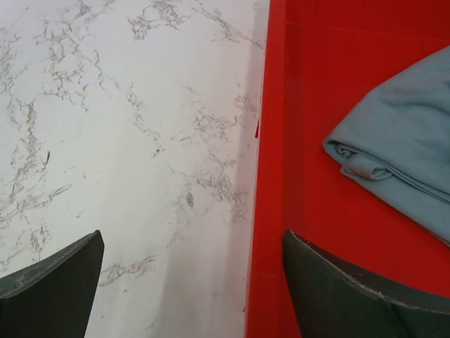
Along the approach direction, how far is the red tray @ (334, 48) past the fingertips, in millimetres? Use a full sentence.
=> The forward offset of the red tray @ (334, 48) from the gripper's fingertips along the tool axis is 274 mm.
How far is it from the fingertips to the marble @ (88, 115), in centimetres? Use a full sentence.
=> The gap between the jaw tips and the marble @ (88, 115) is about 20.1 cm.
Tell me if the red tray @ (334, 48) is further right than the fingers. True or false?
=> true
